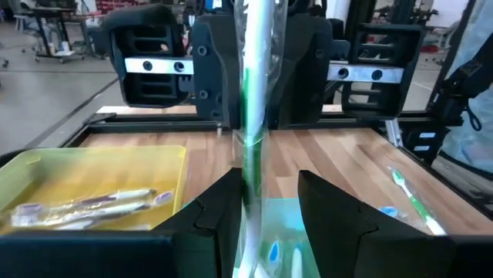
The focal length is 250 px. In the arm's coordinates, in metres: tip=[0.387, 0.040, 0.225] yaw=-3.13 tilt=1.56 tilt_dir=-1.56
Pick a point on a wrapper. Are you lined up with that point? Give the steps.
Wrapper: at (248, 181)
Going straight down, the gripper lands at: (271, 184)
Gap right in the picture ≈ -0.010 m
Gap up in the picture ≈ -0.007 m
Picture right, in the arm's axes = (cos(yaw), sin(yaw)) = (cos(-3.13), sin(-3.13)) = (-1.000, -0.012)
Picture up, in the arm's axes = (-sin(yaw), cos(yaw)) = (0.012, -1.000)
Move = gap right × picture right + gap up × picture up = -0.010 × (-1.000, -0.012) + (-0.007) × (0.012, -1.000) = (0.010, 0.007) m
Goal = tip + move = (0.387, 0.040) + (0.010, 0.007) = (0.397, 0.047) m
Distance to move = √(0.010² + 0.007²) = 0.012 m
Lined up (within 0.02 m)? 0.012 < 0.02, so yes
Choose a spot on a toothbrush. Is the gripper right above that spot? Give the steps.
Toothbrush: at (254, 92)
Going straight down, the gripper lands at: (271, 184)
Gap right in the picture ≈ -0.007 m
Gap up in the picture ≈ -0.004 m
Picture right, in the arm's axes = (cos(yaw), sin(yaw)) = (cos(-3.13), sin(-3.13)) = (-1.000, -0.012)
Picture up, in the arm's axes = (-sin(yaw), cos(yaw)) = (0.012, -1.000)
Move = gap right × picture right + gap up × picture up = -0.007 × (-1.000, -0.012) + (-0.004) × (0.012, -1.000) = (0.007, 0.004) m
Goal = tip + move = (0.387, 0.040) + (0.007, 0.004) = (0.394, 0.044) m
Distance to move = √(0.007² + 0.004²) = 0.008 m
Lined up (within 0.02 m)? 0.008 < 0.02, so yes
